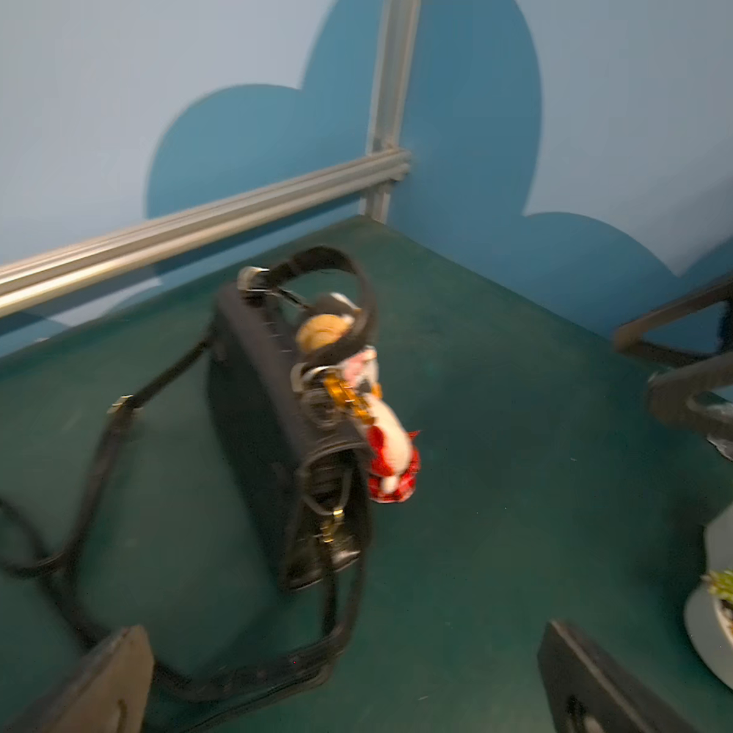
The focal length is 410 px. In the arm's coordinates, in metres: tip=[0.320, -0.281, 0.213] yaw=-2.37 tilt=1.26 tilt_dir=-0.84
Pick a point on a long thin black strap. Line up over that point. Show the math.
Long thin black strap: pixel (295, 673)
Where the gripper would land: below the image
Gap right in the image ≈ -0.013 m
Gap up in the image ≈ 0.028 m
Image right, in the arm's axes = (cos(yaw), sin(yaw)) = (cos(-2.37), sin(-2.37)) = (-0.717, -0.697)
Image up, in the arm's axes = (-sin(yaw), cos(yaw)) = (0.697, -0.717)
Move = gap right × image right + gap up × image up = -0.013 × (-0.717, -0.697) + 0.028 × (0.697, -0.717) = (0.029, -0.011) m
New position = tip + move = (0.320, -0.281) + (0.029, -0.011) = (0.349, -0.292) m
Distance to move = √(0.029² + (-0.011)²) = 0.031 m
Already lined up (within 0.02 m)? 0.031 ≥ 0.02, so no
